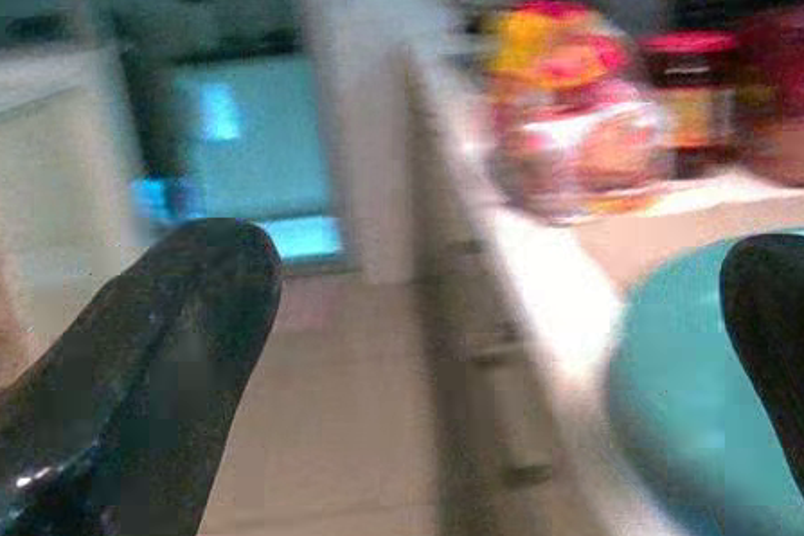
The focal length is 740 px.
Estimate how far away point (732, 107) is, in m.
0.533
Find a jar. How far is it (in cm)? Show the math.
Position in the image: (691, 63)
Edge pixels: (686, 31), (718, 161)
Apparent size = sqrt((718 - 686)^2 + (161 - 31)^2) = 134 px
Physical size: about 9.9 cm
Depth = focal length * physical size / apparent size = 740 * 9.9 / 134 = 54.7 cm
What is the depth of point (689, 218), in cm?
46.5
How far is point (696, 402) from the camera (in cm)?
25.2
